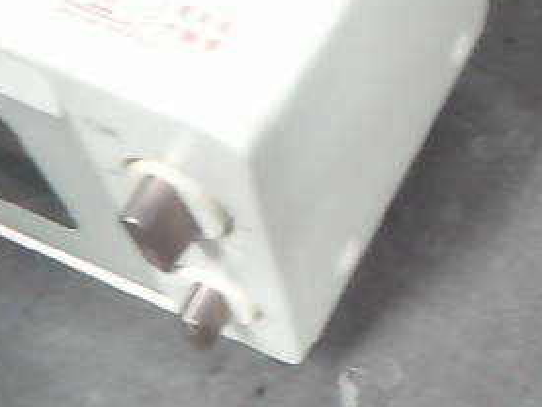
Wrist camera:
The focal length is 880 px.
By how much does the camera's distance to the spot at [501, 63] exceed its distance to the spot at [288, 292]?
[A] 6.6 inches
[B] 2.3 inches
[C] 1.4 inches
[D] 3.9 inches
A
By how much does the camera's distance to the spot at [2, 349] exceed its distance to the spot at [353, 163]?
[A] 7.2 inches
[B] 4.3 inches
B
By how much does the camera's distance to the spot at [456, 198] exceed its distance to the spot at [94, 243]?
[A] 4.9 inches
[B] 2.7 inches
B
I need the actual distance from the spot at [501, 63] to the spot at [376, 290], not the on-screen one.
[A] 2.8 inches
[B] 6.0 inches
B
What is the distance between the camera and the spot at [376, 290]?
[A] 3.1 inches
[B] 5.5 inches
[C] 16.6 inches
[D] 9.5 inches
C
